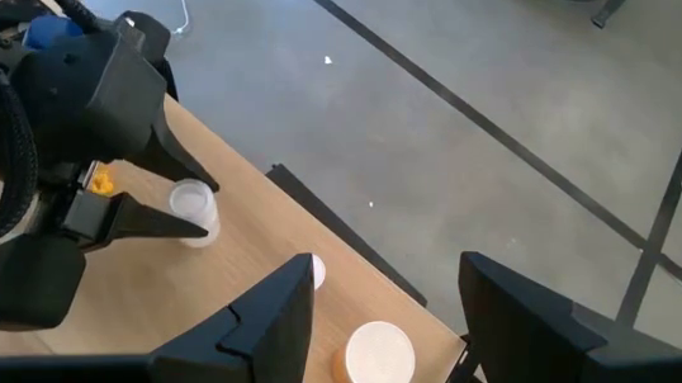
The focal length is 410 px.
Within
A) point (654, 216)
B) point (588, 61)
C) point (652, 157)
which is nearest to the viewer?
point (654, 216)

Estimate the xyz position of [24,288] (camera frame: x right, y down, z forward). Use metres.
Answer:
(-0.146, 0.045, 0.192)

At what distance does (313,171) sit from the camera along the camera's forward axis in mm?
1559

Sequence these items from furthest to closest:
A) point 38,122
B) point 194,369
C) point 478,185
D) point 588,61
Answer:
point 588,61 > point 478,185 > point 38,122 > point 194,369

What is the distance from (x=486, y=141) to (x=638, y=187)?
0.797 meters

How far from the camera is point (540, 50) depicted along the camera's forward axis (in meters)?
2.231

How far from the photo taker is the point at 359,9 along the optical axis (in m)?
2.054

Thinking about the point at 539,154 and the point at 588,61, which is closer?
the point at 539,154

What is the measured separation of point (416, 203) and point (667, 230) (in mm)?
1227

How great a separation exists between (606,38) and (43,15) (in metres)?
2.944

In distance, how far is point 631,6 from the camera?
8.752 ft

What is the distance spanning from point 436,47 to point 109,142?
2.069m

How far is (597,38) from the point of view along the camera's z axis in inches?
94.78

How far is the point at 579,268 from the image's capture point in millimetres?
1613

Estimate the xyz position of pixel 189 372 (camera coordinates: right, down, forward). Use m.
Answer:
(-0.015, 0.018, 0.042)

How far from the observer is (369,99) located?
179.2 centimetres

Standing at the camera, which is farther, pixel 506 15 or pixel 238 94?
pixel 506 15

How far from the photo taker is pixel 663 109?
7.294ft

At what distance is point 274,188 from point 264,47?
5.221 ft

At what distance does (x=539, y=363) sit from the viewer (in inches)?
2.69

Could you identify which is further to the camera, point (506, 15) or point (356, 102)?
point (506, 15)

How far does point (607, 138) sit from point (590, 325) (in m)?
2.361

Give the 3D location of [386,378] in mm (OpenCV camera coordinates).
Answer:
(28, 115, 250)
